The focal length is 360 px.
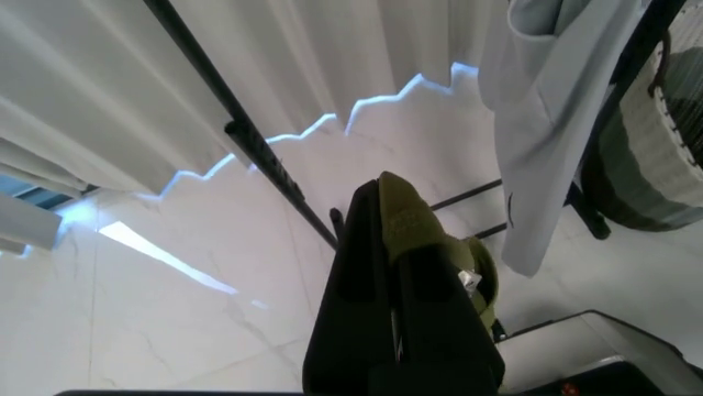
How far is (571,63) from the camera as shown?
1.218 ft

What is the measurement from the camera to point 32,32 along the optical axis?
858mm

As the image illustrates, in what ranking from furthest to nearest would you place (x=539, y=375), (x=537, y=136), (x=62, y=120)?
1. (x=62, y=120)
2. (x=539, y=375)
3. (x=537, y=136)

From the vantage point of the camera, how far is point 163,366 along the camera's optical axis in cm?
115.6

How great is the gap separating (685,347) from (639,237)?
0.290 meters

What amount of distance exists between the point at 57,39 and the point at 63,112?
0.855 ft

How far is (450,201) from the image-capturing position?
118.0cm

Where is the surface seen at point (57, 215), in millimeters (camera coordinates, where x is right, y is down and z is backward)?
(-1246, 65, -1497)

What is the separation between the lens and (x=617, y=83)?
723mm

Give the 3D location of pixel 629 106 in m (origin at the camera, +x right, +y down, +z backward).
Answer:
(0.625, -0.209, -0.788)

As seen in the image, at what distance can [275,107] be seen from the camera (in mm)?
1308

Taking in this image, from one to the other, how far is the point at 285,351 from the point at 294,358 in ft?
0.133

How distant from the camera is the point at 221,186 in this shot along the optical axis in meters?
1.415

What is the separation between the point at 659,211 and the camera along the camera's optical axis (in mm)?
828

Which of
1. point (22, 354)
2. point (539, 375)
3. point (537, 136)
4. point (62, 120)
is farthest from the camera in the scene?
point (22, 354)

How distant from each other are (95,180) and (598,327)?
5.506 ft

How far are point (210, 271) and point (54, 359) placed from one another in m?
0.635

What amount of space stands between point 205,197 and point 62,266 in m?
0.657

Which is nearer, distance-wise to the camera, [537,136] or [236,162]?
[537,136]

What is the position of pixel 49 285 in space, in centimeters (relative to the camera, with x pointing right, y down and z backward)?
(-119.2, 34.0, -139.5)

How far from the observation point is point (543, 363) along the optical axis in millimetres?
728

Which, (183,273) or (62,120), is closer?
(62,120)
